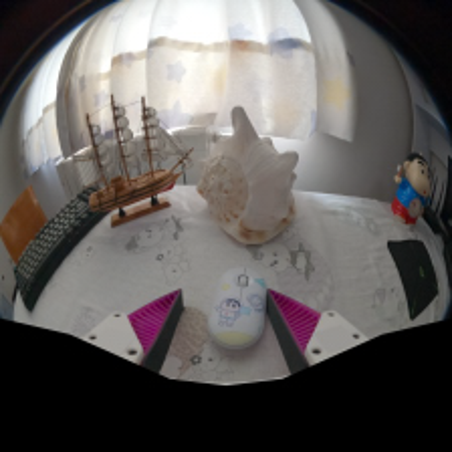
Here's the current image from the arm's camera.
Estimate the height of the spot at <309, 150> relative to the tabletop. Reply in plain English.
Its height is 42 mm.
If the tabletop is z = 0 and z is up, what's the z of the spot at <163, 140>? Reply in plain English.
Its height is 135 mm.
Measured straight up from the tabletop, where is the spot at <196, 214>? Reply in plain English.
Its height is 0 mm.
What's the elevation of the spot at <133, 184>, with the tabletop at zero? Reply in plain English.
It's 70 mm up.
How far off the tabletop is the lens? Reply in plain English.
The camera is at 200 mm.
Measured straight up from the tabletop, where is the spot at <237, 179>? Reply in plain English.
Its height is 86 mm.
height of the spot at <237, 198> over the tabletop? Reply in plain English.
It's 60 mm up.
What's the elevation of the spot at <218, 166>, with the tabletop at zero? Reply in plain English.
It's 94 mm up.
